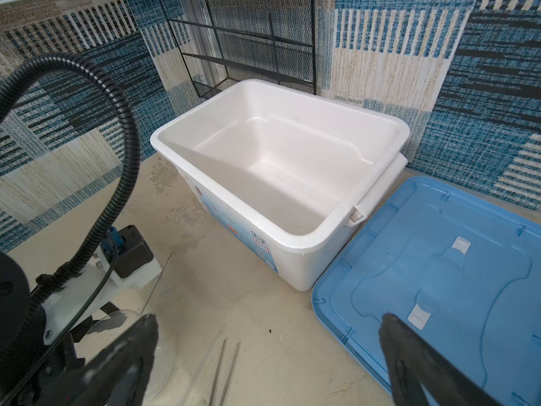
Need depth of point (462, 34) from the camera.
Approximately 34.2 centimeters.
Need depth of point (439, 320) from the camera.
Approximately 30.0 centimeters.
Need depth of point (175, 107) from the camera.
Approximately 72.2 centimeters.
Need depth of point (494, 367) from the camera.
Approximately 26.5 centimeters.
